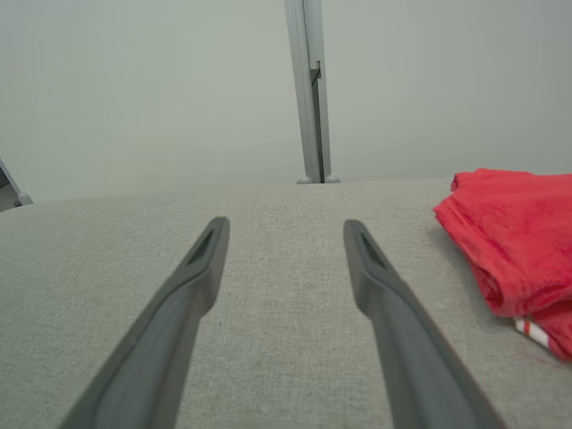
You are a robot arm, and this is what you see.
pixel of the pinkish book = no pinkish book visible
